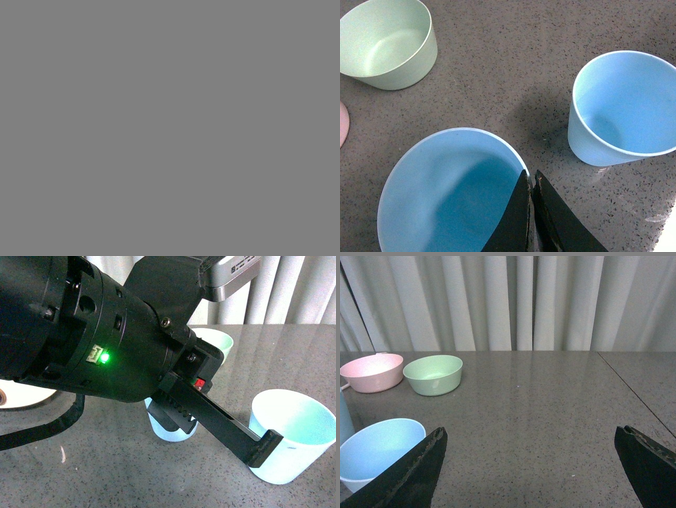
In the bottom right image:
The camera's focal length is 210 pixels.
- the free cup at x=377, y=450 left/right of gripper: left
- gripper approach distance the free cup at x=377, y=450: 8.4 centimeters
